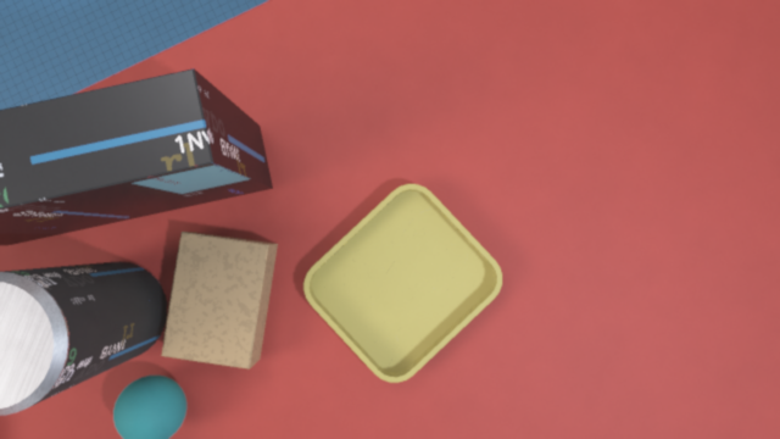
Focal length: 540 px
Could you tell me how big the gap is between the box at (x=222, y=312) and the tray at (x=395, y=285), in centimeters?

2.4cm.

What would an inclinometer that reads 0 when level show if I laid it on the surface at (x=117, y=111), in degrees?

0°.

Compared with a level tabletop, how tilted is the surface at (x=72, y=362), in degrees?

90°.

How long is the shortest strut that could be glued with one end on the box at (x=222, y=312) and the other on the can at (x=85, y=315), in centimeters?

0.9cm.

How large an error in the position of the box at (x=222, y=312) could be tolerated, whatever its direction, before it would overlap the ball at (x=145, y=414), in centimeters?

1.5cm.

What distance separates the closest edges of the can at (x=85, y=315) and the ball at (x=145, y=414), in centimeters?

1.3cm.

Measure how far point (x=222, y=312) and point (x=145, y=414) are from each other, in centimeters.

7.3cm.

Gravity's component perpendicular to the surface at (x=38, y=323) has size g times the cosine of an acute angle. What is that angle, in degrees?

0°.

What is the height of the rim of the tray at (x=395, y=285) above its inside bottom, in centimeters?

1.4cm.

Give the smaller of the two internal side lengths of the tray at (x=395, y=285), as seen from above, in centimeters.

8.9cm.

